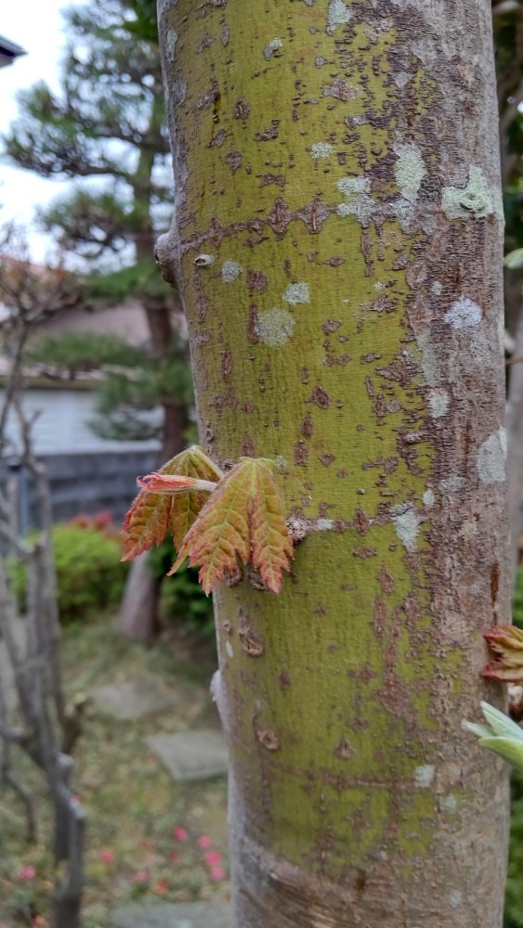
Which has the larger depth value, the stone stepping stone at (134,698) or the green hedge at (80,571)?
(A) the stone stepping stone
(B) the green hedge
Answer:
B
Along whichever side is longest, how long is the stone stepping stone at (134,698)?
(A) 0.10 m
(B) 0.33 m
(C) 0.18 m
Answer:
B
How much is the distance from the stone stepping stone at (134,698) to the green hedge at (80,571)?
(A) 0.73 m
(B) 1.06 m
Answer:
B
